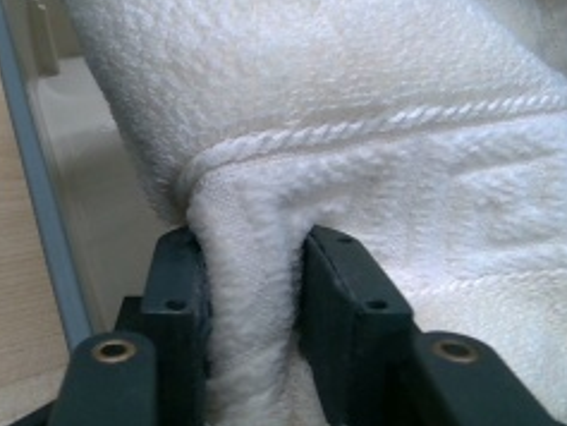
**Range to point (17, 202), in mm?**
Close to 199 mm.

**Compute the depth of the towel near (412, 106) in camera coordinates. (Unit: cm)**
Estimated at 12.9 cm.

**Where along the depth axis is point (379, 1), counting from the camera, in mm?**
137 mm from the camera.

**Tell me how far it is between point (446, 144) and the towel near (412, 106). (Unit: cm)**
Looks like 1.3 cm.

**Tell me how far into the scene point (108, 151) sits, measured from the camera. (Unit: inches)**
Depth: 8.8 in.

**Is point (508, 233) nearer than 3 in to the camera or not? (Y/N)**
N

